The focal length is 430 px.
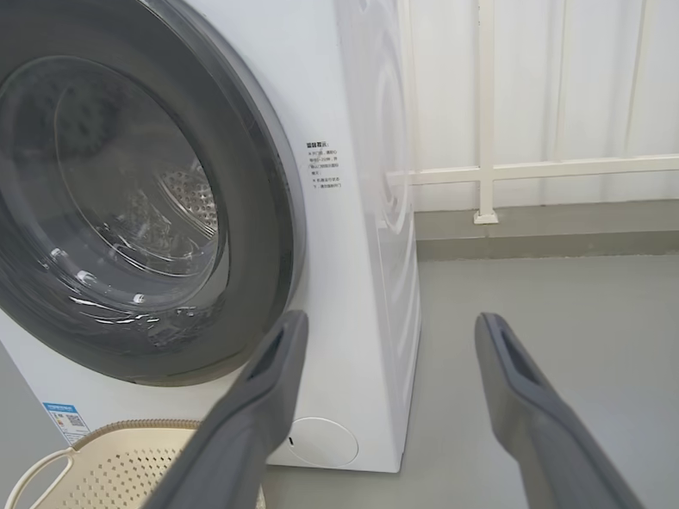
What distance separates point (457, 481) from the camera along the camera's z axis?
57.5cm

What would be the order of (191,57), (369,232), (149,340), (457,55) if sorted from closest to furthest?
(191,57) → (369,232) → (149,340) → (457,55)

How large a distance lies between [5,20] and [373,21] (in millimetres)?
349

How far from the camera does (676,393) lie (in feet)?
2.086

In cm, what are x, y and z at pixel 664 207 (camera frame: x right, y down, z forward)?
(89.6, -13.1, 107.9)

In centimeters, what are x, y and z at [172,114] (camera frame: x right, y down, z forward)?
(-15.7, -13.3, 41.5)

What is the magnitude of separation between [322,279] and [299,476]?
1.119 ft

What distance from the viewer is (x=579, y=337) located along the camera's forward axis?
80.7 centimetres

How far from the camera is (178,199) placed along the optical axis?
0.502 m

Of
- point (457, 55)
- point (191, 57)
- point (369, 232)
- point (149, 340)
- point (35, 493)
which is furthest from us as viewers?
point (457, 55)

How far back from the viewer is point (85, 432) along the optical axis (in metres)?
0.705

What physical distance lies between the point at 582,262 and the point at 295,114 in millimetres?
961

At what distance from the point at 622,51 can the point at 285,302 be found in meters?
1.037

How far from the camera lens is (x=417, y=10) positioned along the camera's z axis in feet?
3.162

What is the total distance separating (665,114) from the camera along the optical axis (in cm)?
98.4

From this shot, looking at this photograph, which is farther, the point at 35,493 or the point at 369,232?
the point at 35,493

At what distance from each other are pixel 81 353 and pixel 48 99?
1.007 ft

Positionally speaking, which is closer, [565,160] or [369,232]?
[369,232]

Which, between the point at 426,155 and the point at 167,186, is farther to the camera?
the point at 426,155

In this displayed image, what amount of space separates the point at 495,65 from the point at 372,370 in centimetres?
85.4

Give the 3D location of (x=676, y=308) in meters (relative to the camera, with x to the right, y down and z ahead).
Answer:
(0.710, 0.115, 0.822)

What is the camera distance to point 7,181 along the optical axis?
1.724 feet

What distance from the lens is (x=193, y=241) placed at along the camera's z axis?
0.526 m
